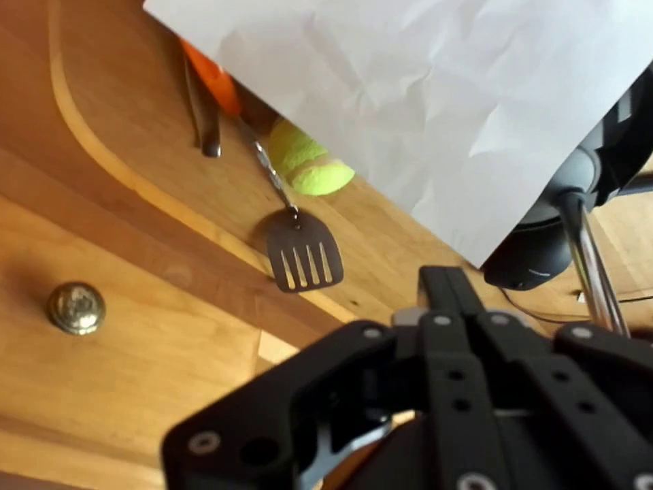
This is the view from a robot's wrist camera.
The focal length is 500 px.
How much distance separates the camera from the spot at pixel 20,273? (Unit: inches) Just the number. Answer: 7.8
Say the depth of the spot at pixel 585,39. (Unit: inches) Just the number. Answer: 9.2
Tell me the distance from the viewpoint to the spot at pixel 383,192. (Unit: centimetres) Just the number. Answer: 24.3
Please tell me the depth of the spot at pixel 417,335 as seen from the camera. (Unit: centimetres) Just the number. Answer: 12.4
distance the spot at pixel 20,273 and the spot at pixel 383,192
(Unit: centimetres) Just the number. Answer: 15.7
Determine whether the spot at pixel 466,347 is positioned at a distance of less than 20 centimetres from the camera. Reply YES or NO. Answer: YES
